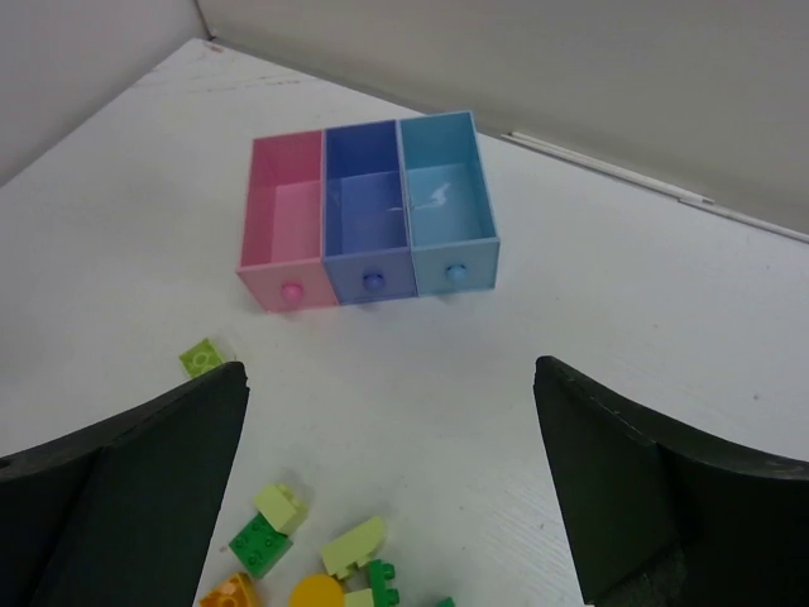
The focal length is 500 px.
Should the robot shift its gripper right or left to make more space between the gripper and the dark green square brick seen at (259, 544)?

right

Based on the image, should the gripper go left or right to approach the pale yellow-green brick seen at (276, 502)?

left

